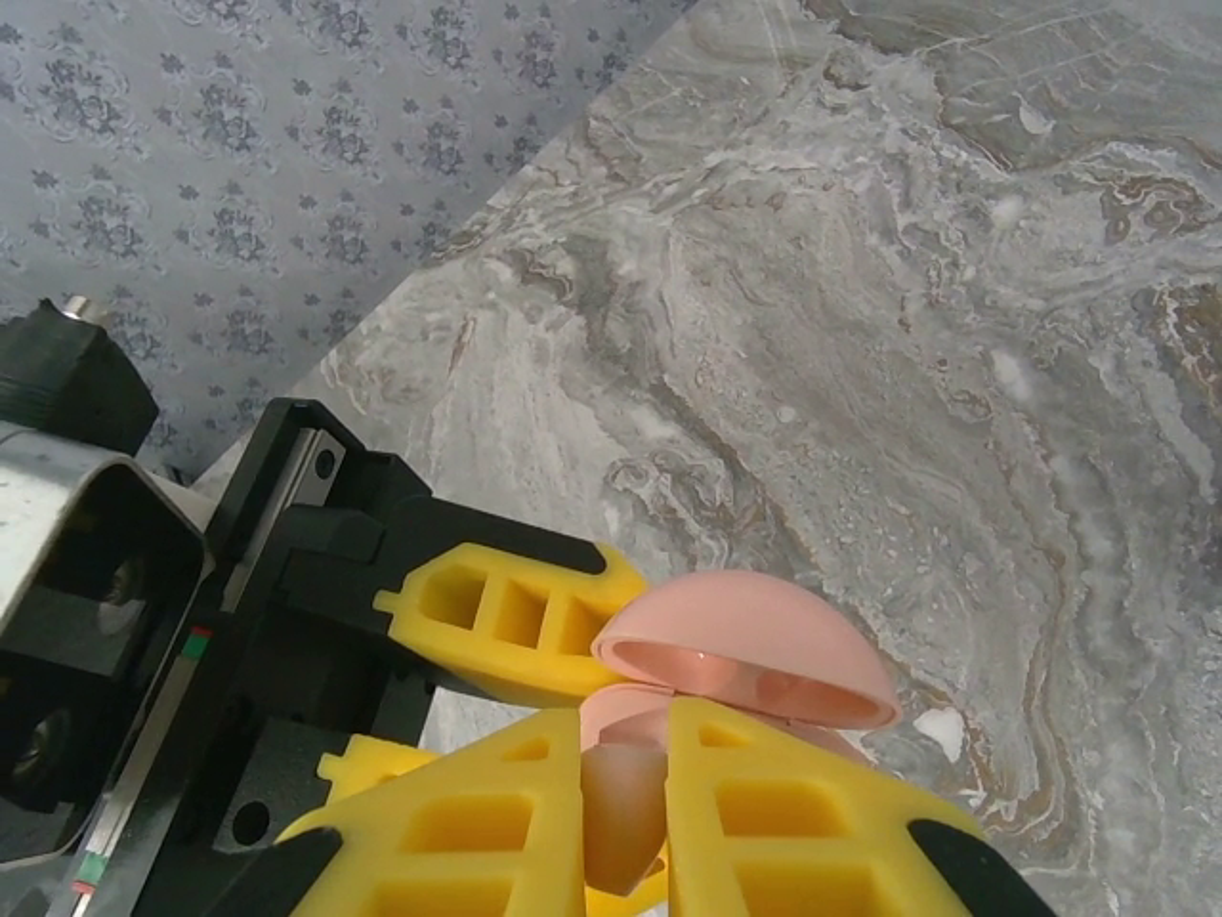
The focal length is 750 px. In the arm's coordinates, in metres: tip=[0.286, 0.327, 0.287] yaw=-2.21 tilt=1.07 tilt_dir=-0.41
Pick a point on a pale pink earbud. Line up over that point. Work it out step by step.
Pale pink earbud: at (621, 822)
Where the gripper would land: (622, 741)
Error right in the picture ≈ 0.005 m
Error up in the picture ≈ -0.011 m
Picture right, in the arm's axes = (cos(yaw), sin(yaw)) = (cos(-2.21), sin(-2.21)) = (-0.597, -0.803)
Picture up, in the arm's axes = (-sin(yaw), cos(yaw)) = (0.803, -0.597)
Move = error right × picture right + error up × picture up = 0.005 × (-0.597, -0.803) + (-0.011) × (0.803, -0.597) = (-0.012, 0.003) m
Target = tip + move = (0.286, 0.327) + (-0.012, 0.003) = (0.274, 0.330) m
Distance to move = √((-0.012)² + 0.003²) = 0.012 m
Already lined up (within 0.02 m)? 0.012 < 0.02, so yes
